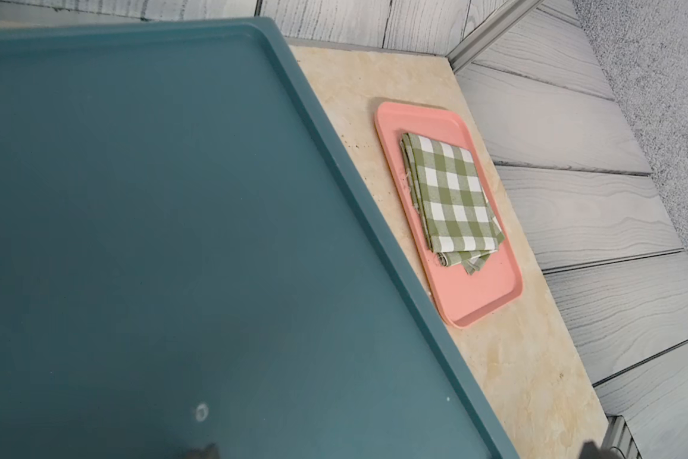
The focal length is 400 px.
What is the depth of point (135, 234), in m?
0.107
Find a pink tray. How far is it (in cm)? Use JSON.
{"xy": [466, 296], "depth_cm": 55.0}
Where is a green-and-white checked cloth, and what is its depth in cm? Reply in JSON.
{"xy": [450, 202], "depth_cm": 57.2}
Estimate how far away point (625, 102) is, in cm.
64.5
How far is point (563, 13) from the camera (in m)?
0.665
